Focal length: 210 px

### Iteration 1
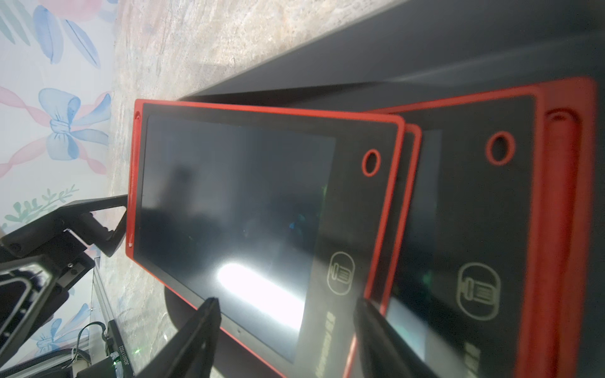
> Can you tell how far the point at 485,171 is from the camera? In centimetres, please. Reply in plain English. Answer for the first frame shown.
The camera is 8.3 cm from the point at 485,171.

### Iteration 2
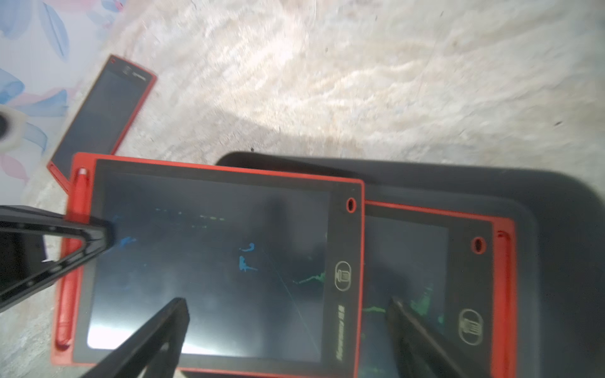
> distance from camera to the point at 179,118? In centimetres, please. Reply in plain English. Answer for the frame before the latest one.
About 16.4 cm from the camera.
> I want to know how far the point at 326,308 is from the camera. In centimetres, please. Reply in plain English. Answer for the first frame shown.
Approximately 10.0 cm.
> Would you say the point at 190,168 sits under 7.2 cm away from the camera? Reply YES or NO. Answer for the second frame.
NO.
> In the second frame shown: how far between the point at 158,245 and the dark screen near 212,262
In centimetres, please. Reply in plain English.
It comes to 4.3 cm.
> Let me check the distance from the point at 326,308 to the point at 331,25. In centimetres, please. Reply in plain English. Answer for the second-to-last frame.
I get 15.8 cm.
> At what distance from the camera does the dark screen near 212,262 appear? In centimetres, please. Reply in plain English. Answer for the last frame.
The depth is 15.9 cm.
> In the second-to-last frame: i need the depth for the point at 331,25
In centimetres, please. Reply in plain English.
Roughly 14.0 cm.
